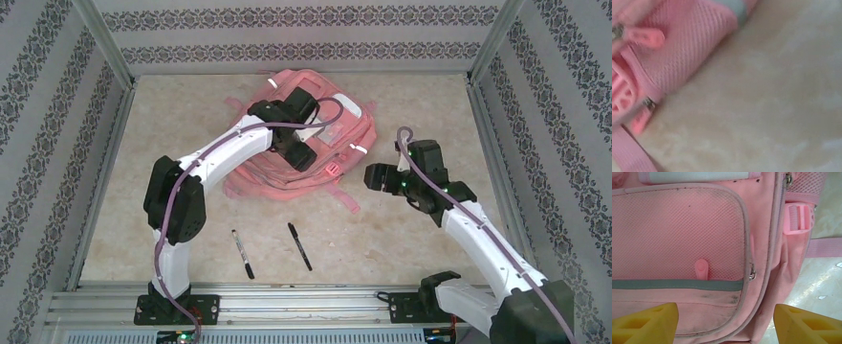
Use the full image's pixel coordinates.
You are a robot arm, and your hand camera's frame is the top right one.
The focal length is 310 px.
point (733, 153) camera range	22.6 centimetres.
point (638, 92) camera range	22.6 centimetres.
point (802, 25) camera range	24.1 centimetres.
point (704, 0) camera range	21.2 centimetres.
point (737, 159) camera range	22.4 centimetres.
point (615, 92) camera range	22.2 centimetres.
